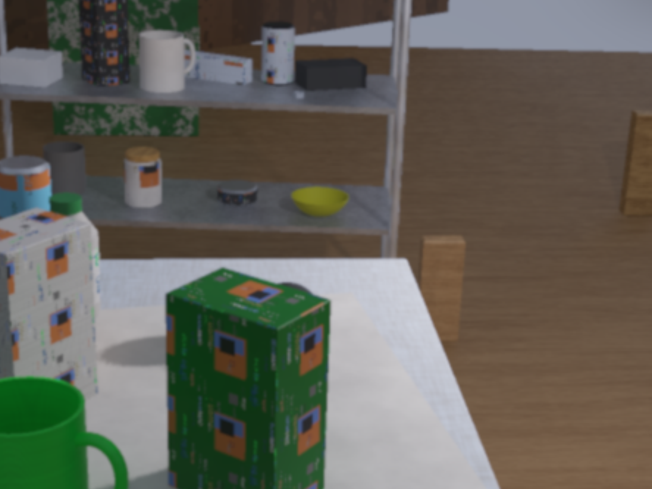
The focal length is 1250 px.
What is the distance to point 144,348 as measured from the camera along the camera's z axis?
118.2cm

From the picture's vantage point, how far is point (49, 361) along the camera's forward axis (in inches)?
40.70

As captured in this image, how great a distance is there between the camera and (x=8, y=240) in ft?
3.268

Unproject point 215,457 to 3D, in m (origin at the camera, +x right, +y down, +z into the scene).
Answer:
(-0.082, 0.157, 0.920)

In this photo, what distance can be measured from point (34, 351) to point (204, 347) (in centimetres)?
19.4

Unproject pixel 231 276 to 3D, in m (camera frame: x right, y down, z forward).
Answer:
(-0.070, 0.024, 0.933)

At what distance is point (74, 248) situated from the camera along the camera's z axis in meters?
1.028

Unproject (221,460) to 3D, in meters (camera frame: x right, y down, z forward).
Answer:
(-0.077, 0.158, 0.917)

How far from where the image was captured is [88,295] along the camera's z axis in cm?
105.6

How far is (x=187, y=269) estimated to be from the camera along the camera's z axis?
137.2cm

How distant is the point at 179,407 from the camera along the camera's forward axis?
0.926 metres

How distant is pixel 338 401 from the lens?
1.095m

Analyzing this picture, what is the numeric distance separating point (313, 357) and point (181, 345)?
3.78 inches

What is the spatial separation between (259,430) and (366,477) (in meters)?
0.131

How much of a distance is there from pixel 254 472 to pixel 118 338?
0.343 metres

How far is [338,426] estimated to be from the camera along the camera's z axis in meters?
1.053
